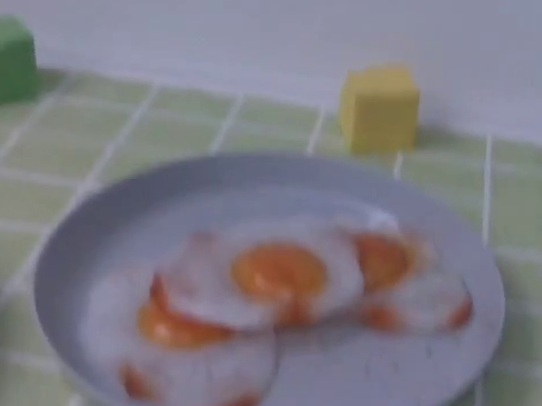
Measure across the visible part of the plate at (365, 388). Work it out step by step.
Physical span ≈ 18.2 cm
Edge pixels: (36, 312), (504, 312)
Span in the image = 504 - 36 = 468 px
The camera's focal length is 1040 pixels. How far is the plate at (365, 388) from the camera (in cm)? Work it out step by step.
Depth = focal length × physical span / span in the image = 1040 × 18.2 / 468 = 40.4 cm
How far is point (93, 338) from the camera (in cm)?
39.3
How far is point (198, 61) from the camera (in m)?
0.607
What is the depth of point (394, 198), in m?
0.493
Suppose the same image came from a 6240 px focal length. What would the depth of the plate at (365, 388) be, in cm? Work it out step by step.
Depth = focal length × physical span / span in the image = 6240 × 18.2 / 468 = 242.7 cm
